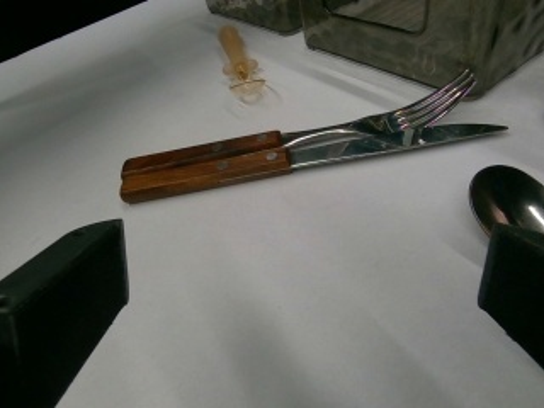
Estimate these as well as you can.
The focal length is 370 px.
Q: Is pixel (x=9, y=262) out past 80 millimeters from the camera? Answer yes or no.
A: yes
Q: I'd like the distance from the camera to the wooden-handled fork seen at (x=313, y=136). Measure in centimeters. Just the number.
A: 20.6
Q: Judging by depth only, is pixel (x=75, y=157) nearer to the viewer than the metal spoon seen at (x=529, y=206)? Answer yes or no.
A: no
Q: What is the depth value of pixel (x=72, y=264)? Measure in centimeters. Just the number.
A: 6.7
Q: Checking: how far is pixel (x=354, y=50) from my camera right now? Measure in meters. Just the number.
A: 0.256
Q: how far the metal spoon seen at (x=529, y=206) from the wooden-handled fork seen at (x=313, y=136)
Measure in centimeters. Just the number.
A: 10.7
